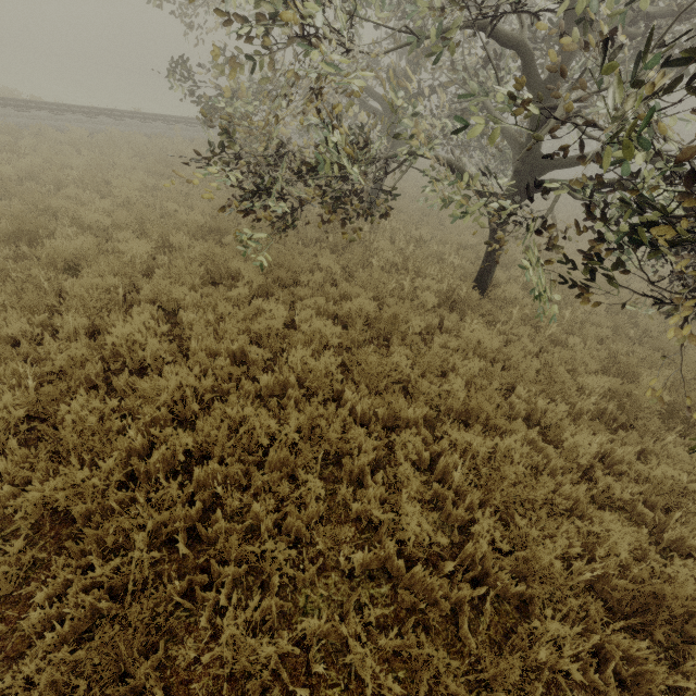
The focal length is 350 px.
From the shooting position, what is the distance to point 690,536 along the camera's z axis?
13.0 feet

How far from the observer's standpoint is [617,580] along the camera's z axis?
3340 millimetres

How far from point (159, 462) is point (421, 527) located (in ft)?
9.06

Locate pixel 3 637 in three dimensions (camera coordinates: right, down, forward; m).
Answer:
(-2.52, 2.12, 2.55)

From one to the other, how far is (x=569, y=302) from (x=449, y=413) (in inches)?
227

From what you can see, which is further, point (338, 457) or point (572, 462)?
point (572, 462)

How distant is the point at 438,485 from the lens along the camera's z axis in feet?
13.3

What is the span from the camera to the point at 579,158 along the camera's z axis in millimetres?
3973

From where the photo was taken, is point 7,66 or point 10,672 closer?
point 10,672

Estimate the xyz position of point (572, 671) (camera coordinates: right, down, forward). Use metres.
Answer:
(1.74, 2.50, 2.69)

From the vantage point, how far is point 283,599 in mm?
3041

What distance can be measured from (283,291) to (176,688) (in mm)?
5573

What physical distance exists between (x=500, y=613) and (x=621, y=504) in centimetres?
223

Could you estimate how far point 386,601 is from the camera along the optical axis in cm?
317

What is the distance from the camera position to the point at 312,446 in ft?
14.1

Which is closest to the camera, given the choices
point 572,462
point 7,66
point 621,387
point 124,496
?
point 124,496

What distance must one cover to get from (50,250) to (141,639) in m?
6.78

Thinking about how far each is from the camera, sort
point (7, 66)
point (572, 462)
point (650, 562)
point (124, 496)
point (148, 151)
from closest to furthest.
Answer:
point (124, 496), point (650, 562), point (572, 462), point (148, 151), point (7, 66)

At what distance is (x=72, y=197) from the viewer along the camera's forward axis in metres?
8.81

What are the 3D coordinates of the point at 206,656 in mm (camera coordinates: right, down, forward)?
(-926, 2011, 2270)

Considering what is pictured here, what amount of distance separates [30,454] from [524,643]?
4774 millimetres

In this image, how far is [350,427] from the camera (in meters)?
4.56

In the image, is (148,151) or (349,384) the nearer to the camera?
(349,384)
